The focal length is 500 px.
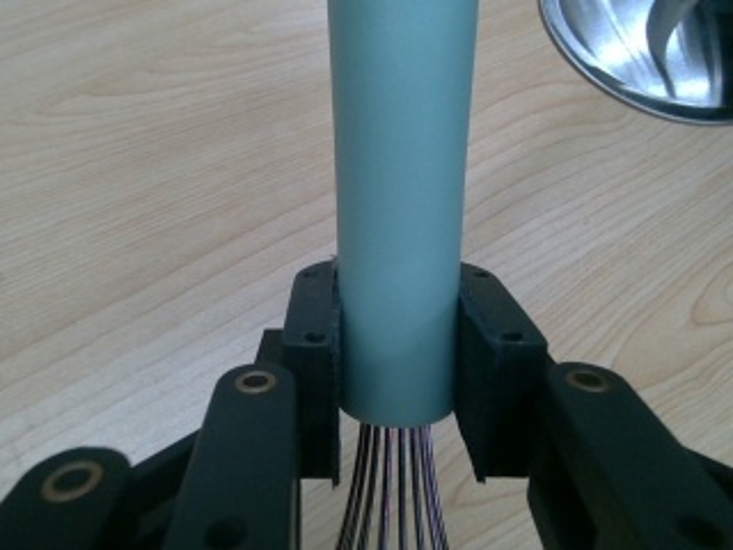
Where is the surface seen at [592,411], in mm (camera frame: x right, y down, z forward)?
(29, 18, 66)

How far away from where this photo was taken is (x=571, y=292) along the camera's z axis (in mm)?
214

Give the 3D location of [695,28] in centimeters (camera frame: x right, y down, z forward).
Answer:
(17.0, -12.8, 26.5)

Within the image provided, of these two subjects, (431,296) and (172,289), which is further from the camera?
(172,289)

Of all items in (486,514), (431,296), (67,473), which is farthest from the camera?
(486,514)

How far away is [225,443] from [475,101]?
0.739ft

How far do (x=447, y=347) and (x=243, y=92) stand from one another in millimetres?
191

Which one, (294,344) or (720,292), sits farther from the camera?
(720,292)

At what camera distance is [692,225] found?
23.2 cm

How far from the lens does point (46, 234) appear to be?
20.0 centimetres

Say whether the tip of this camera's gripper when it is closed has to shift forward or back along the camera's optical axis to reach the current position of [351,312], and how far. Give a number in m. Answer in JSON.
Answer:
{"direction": "back", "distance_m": 0.027}

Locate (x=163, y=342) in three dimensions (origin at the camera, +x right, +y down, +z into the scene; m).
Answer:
(-0.079, 0.026, 0.189)

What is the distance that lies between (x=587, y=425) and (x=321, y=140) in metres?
0.19

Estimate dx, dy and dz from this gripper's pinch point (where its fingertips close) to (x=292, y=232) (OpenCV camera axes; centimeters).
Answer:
(-3.5, -2.6, 9.7)

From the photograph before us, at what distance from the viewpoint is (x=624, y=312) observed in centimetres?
21.2

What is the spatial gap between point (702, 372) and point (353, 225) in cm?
19.1

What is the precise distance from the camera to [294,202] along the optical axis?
0.710 feet

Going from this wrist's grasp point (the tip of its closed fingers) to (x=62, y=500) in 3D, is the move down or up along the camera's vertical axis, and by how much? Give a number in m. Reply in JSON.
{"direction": "down", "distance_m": 0.017}

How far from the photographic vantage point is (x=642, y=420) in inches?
2.55

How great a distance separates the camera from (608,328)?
209 mm

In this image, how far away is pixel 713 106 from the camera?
0.25 m

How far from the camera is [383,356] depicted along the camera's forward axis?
0.09 meters

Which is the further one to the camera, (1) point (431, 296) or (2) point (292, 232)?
(2) point (292, 232)

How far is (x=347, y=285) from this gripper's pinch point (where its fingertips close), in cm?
2.9

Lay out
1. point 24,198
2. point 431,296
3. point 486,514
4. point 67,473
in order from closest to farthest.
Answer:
1. point 67,473
2. point 431,296
3. point 486,514
4. point 24,198

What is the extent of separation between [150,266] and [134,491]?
15.6 centimetres

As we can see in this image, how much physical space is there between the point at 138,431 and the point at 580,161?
0.22 meters
